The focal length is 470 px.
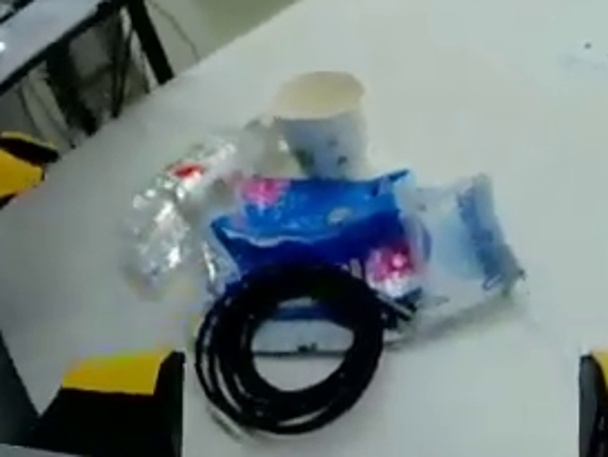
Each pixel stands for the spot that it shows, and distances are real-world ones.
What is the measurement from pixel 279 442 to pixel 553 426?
0.148 m

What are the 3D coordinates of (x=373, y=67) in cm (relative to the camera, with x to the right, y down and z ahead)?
(7.7, -18.1, 50.9)

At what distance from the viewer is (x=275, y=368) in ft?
0.929

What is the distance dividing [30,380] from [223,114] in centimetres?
34.7

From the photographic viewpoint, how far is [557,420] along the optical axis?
0.211m

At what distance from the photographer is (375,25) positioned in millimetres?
591

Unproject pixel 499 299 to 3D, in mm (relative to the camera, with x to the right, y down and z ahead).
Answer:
(119, 48, 273)

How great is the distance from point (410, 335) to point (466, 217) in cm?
9.2

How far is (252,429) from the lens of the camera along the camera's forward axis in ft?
0.853

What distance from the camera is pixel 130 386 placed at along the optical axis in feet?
0.322

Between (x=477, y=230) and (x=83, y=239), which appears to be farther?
(x=83, y=239)

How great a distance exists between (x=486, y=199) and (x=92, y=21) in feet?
1.647

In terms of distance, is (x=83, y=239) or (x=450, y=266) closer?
(x=450, y=266)

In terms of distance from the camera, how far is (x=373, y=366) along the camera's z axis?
24.1cm

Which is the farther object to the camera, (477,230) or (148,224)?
(148,224)

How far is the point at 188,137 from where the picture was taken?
0.500m

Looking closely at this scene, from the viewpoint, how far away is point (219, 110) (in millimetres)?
525

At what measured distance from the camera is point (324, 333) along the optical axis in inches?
11.18

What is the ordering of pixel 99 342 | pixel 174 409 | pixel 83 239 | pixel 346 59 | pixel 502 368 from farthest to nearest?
pixel 346 59
pixel 83 239
pixel 99 342
pixel 502 368
pixel 174 409

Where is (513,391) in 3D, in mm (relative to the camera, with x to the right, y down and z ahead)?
(110, 95, 232)

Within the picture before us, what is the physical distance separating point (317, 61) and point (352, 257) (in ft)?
1.108

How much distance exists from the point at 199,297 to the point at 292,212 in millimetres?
94

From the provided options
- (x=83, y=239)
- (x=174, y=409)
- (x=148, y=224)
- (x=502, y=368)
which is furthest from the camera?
(x=83, y=239)
